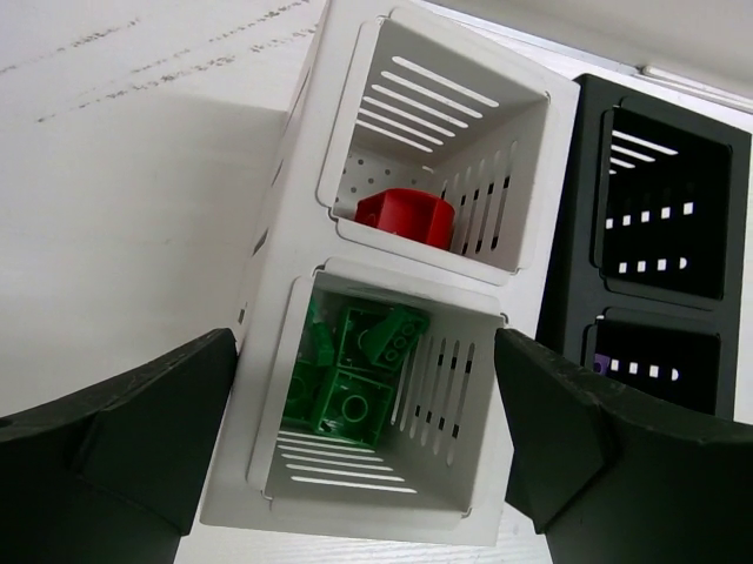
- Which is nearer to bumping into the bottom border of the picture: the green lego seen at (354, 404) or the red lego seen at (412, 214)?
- The green lego.
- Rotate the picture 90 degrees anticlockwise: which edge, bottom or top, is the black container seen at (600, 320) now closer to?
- Top.
